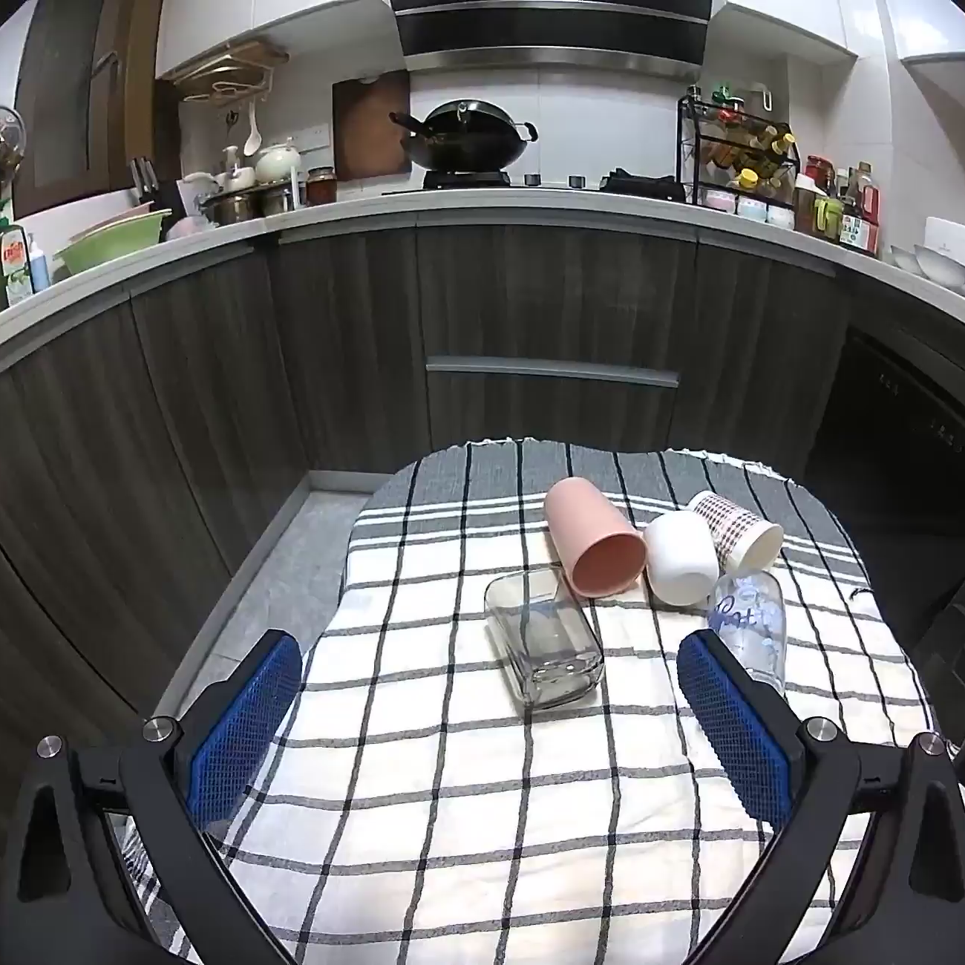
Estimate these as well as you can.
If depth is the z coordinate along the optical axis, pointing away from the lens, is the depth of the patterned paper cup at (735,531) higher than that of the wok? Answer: No.
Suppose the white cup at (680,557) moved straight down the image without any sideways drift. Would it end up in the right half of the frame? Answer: Yes.
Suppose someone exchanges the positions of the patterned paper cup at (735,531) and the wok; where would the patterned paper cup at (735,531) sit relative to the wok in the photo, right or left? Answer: Left.
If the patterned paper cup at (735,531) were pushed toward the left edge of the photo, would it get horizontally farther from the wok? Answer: No.
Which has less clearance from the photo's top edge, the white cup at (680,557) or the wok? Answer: The wok.
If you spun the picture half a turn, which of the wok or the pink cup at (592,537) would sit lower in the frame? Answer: The wok.
